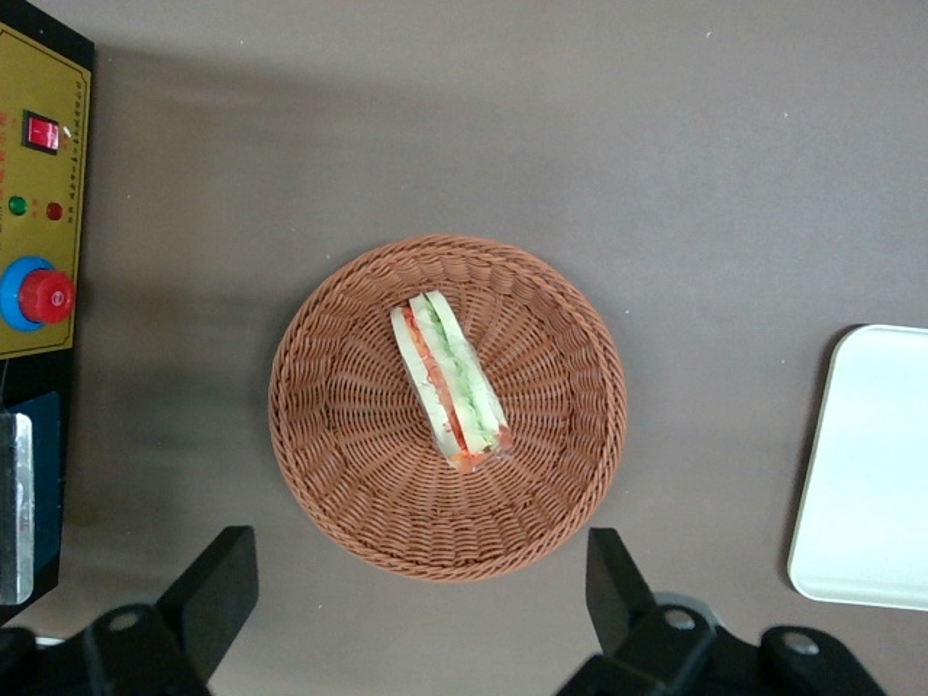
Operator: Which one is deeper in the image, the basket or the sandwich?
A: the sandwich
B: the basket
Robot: B
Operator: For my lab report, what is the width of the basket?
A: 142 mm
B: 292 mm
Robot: B
